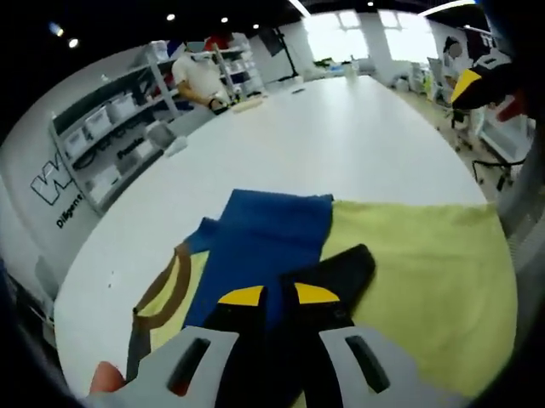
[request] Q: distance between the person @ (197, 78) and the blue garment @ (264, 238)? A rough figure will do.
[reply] roughly 1500 mm
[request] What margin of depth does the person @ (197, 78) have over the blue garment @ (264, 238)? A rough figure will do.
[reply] 898 mm farther.
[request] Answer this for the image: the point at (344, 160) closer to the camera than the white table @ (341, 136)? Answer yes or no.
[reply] Yes
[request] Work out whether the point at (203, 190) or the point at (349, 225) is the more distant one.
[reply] The point at (203, 190) is deeper.
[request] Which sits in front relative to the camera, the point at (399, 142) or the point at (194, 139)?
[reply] The point at (399, 142) is closer to the camera.
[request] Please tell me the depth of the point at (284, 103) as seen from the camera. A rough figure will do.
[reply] Somewhere near 767 mm.
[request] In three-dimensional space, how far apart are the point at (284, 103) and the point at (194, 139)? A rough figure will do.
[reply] 477 mm
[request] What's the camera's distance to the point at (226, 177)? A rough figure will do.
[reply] 353 mm, roughly.
